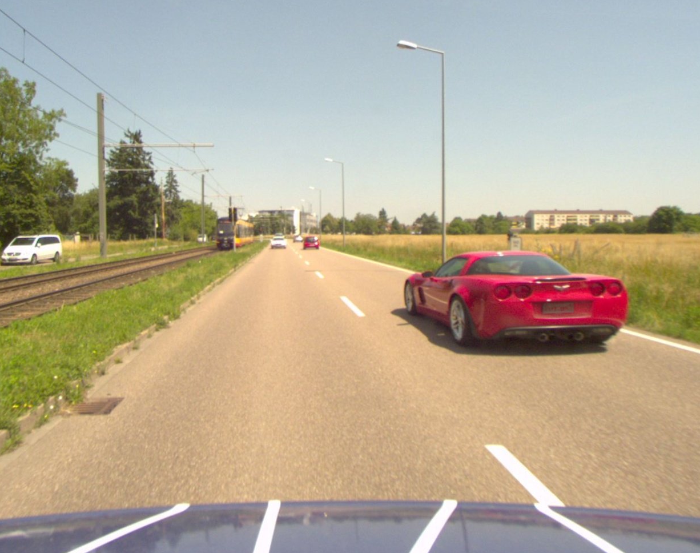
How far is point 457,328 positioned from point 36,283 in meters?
17.0

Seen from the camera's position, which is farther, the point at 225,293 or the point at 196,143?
the point at 196,143

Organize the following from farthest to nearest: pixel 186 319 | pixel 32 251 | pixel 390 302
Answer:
1. pixel 32 251
2. pixel 390 302
3. pixel 186 319

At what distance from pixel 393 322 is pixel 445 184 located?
11470 mm

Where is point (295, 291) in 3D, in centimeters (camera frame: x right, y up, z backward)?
(-169, -42, -1494)

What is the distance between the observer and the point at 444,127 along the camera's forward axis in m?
19.8

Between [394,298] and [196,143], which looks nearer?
[394,298]

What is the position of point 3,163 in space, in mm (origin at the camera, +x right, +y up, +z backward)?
(-24739, 7963, -33312)

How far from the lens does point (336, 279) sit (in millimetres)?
18888

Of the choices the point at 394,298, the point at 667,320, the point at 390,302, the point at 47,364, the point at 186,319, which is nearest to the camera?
the point at 667,320

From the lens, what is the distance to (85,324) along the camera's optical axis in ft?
26.6

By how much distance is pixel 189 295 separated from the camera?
1239 centimetres

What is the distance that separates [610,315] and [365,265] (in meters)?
21.5

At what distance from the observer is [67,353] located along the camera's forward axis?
616 centimetres

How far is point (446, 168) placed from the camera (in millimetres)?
19988

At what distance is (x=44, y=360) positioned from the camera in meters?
5.97

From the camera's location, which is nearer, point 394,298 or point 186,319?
point 186,319

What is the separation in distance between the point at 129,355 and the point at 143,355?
34 cm

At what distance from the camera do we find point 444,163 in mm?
19927

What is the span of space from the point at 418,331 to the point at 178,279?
33.4 ft

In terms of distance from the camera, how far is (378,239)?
44276 millimetres

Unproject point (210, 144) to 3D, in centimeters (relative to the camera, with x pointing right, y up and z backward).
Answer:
(-918, 855, -3234)

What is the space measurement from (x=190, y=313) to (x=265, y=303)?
217 centimetres
